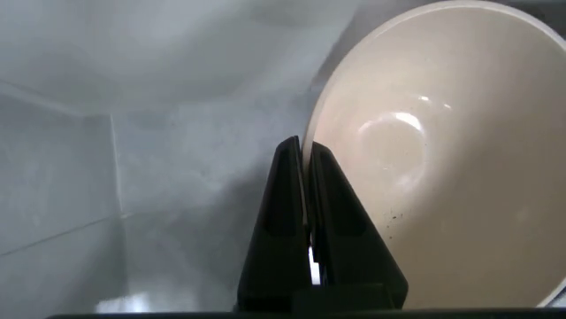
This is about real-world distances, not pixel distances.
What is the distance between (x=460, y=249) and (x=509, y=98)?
0.270 ft

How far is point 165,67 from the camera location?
1.143 feet

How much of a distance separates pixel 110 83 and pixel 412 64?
1.235ft

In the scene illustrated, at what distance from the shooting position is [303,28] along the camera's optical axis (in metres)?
0.30

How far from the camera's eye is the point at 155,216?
25.74 inches

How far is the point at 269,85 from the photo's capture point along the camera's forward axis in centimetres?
49.5

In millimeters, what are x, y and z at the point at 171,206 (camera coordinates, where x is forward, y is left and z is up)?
(657, 255, -100)

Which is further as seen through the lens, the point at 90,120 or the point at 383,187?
the point at 90,120

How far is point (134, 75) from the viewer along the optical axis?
14.15 inches

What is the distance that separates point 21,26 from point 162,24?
102mm

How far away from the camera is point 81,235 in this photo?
20.17 inches

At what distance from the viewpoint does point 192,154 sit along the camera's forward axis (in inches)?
25.91

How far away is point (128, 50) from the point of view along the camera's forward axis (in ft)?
0.94

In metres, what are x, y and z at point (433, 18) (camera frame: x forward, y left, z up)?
(0.117, -0.061, 0.059)

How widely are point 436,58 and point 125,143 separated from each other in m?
0.66

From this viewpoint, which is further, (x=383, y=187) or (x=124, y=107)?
(x=124, y=107)

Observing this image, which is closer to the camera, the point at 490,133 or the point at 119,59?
the point at 490,133

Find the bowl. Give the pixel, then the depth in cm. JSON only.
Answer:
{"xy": [451, 159], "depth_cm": 16.8}
